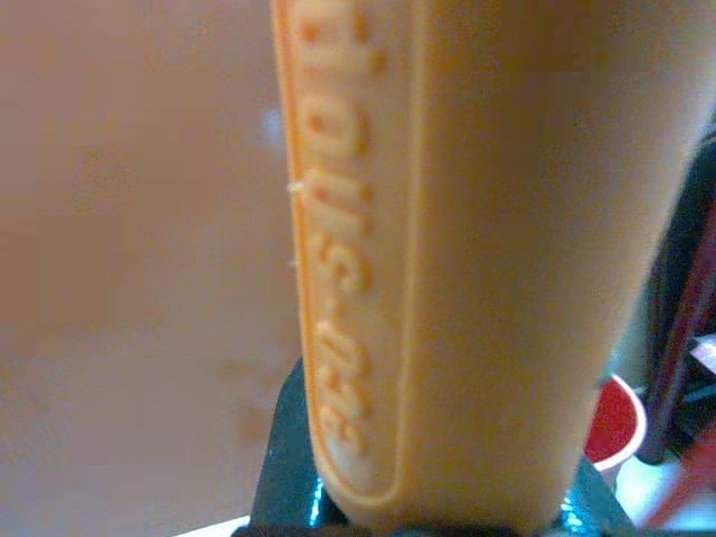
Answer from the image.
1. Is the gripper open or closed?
I can't tell for sure, because the large object right in front of the camera hides most of the gripper.
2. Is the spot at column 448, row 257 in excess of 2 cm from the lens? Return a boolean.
True
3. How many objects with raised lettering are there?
Just one.
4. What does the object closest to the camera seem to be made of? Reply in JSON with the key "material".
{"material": "plastic"}
